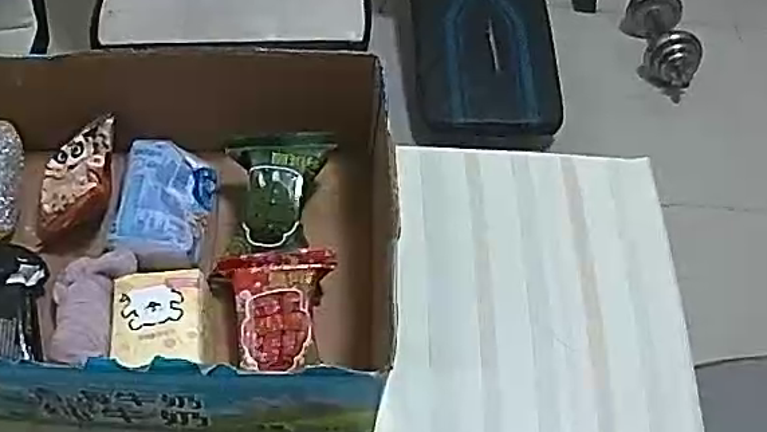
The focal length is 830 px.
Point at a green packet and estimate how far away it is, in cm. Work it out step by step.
Position in the image: (279, 164)
Edge pixels: (279, 136), (287, 249)
Size in the image = sqrt((287 - 279)^2 + (249 - 136)^2) = 113 px
Physical size: about 8.5 cm
Distance from the camera = focal length * physical size / size in the image = 830 * 8.5 / 113 = 62.4 cm
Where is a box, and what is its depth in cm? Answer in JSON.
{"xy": [197, 97], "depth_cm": 61.6}
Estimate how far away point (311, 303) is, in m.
0.559
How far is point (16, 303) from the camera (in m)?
0.568
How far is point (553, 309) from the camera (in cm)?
58.9
